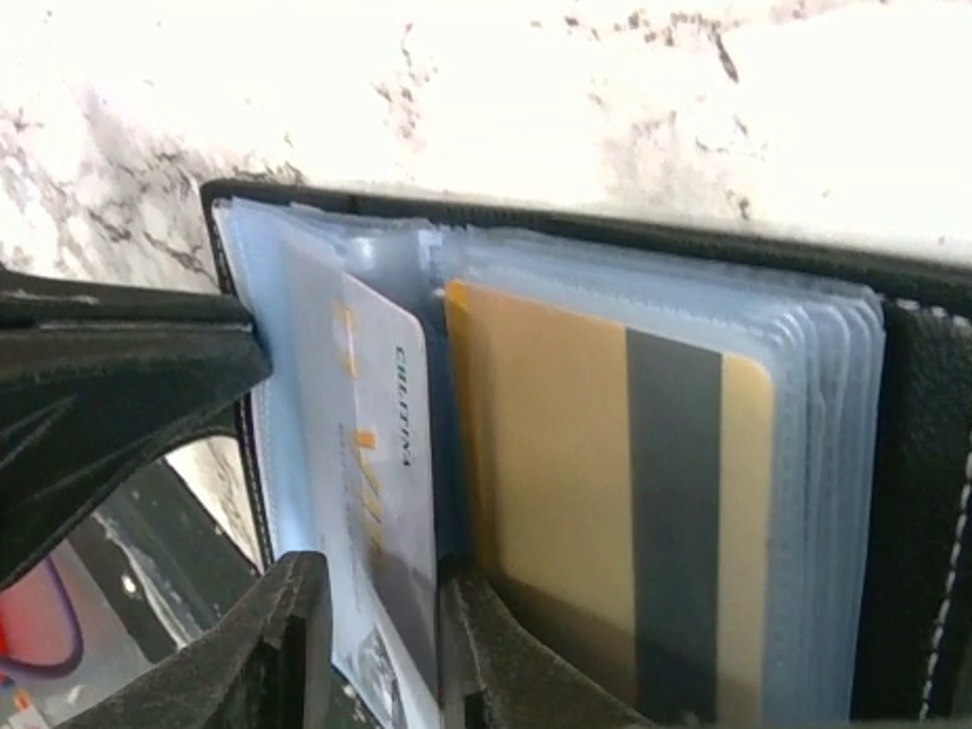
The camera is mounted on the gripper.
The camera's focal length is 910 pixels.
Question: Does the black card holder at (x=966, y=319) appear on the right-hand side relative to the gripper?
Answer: yes

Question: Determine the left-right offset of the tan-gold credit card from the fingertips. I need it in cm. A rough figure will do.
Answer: Estimate: 3 cm right.

